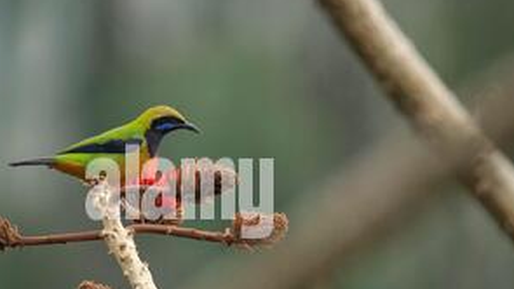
So how far is the dried cone on twig at x=258, y=228 from the branch at x=14, y=239?
A) 0.23 m B) 0.45 m
Answer:
A) 0.23 m
If I drew a straight line from the surface at x=323, y=255 to the orange-bellied bird at x=117, y=143, how long would it be?
A) 0.58 m B) 0.31 m C) 1.07 m
Answer:
C) 1.07 m
Please compare the dried cone on twig at x=258, y=228 and the orange-bellied bird at x=117, y=143 and say which is nearer to the camera.
A) the orange-bellied bird B) the dried cone on twig
Answer:
B) the dried cone on twig
So how far is the surface at x=413, y=192 from the surface at x=380, y=25?
A) 0.21 m B) 0.40 m
Answer:
A) 0.21 m
How far does the camera sit from the branch at x=14, y=239?
A) 0.46 m B) 2.04 m C) 0.96 m
Answer:
B) 2.04 m
